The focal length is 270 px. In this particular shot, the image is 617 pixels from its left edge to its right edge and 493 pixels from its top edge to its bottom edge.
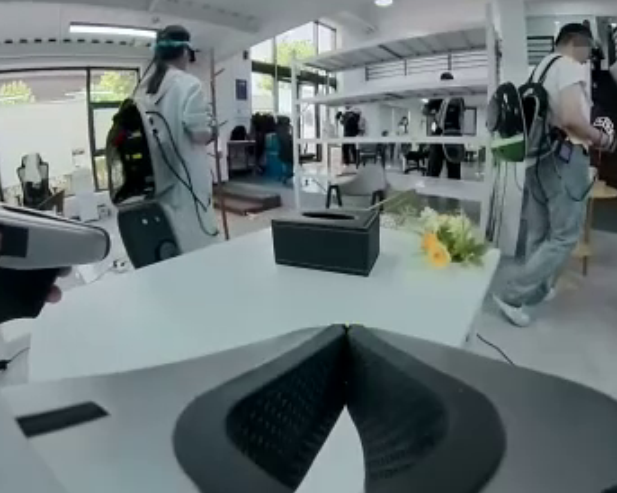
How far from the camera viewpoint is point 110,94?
4126 mm

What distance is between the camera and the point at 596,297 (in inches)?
51.32

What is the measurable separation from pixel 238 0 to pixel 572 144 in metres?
3.939

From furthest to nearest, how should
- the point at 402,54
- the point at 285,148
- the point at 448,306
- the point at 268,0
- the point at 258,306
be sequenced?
1. the point at 285,148
2. the point at 268,0
3. the point at 402,54
4. the point at 258,306
5. the point at 448,306

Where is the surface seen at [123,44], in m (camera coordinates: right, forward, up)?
(-3.466, 3.651, 3.380)

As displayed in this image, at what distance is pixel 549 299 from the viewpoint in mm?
1439

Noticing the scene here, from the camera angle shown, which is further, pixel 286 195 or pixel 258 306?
pixel 286 195

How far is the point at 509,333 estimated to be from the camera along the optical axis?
129.1 centimetres

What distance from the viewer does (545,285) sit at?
1.266m

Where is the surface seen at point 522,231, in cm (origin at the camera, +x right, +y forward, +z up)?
(187.6, 196.7, 7.6)

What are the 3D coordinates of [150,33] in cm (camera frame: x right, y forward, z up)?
(-218.8, 270.7, 263.6)

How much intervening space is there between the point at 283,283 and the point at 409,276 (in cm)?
23.0

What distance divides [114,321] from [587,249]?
2.485m

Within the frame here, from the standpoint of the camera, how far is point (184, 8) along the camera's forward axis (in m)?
2.628

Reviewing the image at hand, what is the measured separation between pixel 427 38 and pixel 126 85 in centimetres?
533.8

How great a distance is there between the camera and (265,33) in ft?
10.963

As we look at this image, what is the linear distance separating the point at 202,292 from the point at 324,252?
0.770 feet

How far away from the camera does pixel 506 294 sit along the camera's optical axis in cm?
141.8

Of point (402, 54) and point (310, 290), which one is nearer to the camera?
point (310, 290)

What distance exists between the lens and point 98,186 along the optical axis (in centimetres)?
448.3

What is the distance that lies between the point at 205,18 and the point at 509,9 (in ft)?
11.939

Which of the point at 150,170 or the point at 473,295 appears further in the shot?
the point at 150,170

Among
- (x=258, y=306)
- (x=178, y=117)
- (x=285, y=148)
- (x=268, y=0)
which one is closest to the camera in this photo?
(x=258, y=306)
